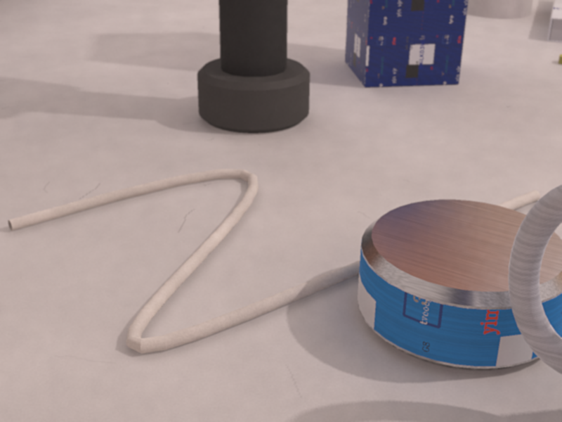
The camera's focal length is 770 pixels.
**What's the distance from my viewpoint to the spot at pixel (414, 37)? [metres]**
0.597 m.

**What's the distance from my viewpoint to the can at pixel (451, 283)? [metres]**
0.282 m.

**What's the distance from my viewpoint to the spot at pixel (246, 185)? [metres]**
0.443 m.

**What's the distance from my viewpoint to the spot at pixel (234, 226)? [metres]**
0.397 m.

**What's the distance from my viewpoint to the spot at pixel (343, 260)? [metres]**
0.367 m.

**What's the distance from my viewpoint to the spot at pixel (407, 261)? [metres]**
0.296 m.

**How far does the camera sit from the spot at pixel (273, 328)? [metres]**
0.316 m.

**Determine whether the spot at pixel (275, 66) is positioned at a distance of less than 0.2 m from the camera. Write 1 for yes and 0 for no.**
0

